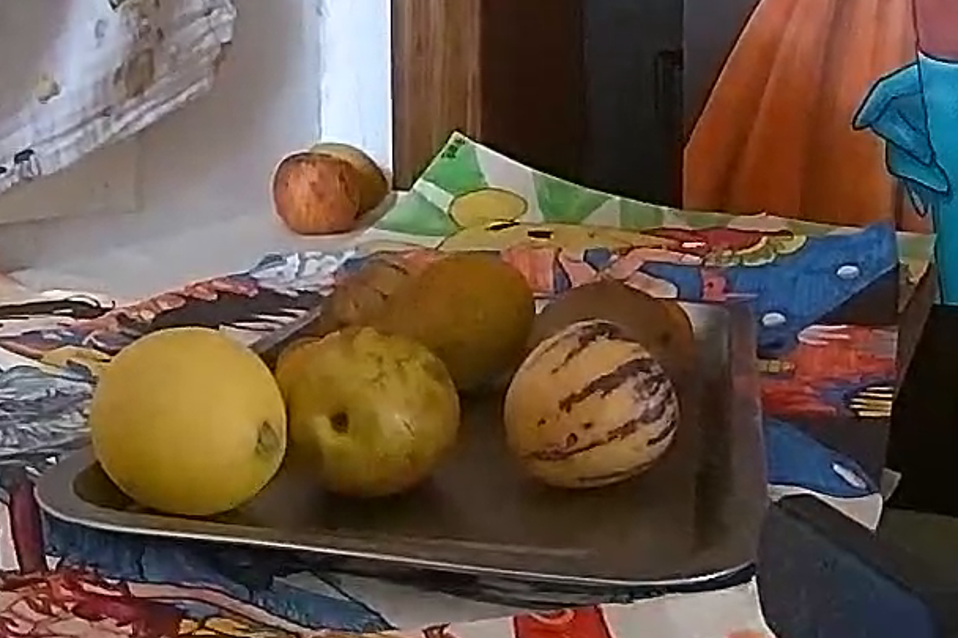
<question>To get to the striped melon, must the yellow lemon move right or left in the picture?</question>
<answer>right</answer>
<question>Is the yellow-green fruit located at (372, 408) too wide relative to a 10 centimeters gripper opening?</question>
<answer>no</answer>
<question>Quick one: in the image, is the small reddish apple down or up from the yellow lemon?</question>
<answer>up</answer>
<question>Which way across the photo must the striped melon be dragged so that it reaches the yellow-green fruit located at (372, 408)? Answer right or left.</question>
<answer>left</answer>
